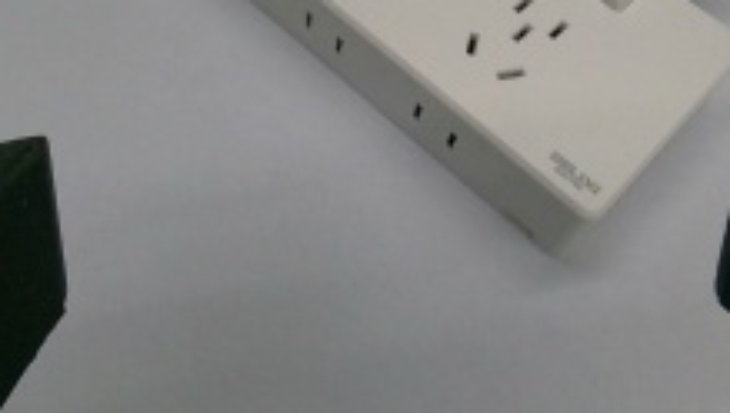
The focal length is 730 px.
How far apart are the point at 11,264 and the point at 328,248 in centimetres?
11.8

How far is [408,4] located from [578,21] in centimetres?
4.9

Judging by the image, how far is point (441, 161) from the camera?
209 millimetres

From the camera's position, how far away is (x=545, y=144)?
188 millimetres

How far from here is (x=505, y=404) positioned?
182 millimetres

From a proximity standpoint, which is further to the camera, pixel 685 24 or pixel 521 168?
pixel 685 24

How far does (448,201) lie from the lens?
20.5 cm

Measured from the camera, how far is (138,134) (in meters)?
0.203

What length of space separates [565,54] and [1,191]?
16.1 cm

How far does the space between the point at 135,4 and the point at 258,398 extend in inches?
5.04

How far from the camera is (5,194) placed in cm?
7.9

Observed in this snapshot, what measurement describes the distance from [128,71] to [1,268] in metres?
0.144

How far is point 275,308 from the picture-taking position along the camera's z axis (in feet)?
0.609

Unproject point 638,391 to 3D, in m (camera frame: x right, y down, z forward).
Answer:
(0.069, 0.047, 0.188)

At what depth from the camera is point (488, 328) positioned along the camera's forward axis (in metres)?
0.190

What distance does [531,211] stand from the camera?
193mm

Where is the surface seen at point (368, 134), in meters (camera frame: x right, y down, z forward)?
(0.001, -0.021, 0.212)

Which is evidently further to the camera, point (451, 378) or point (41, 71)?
point (41, 71)

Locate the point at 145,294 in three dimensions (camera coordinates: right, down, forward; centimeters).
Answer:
(-5.6, 2.2, 18.3)

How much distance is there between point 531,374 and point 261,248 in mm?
76
